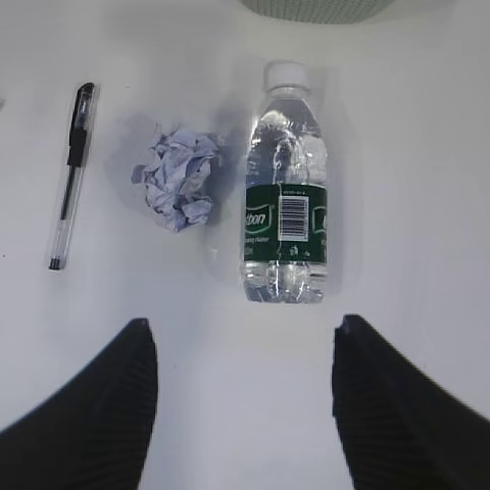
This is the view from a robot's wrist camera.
How far do I need to slide sideways to line up with the waste paper at (179, 179)? (in millimeters) No need to be exact. Say it as you would aloud.
left: thirty-eight millimetres
Robot self-check: advance 520 millimetres in gripper direction; still short of the waste paper at (179, 179)? Return a boolean.
false
